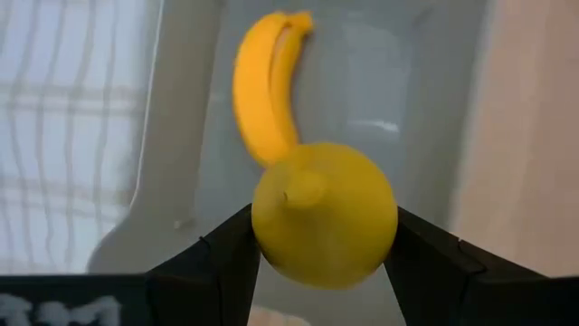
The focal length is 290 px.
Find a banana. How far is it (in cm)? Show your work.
Location: (270, 48)
Endpoints: (232, 82), (290, 90)
Span in pixels = √((290 − 232)² + (90 − 82)²) = 59 px
Actual span ≈ 3.3 cm
Distance = focal length × actual span / span in pixels = 290 × 3.3 / 59 = 16.2 cm
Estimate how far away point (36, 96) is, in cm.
18.5
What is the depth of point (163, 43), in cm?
16.0
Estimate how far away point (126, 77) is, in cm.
17.6
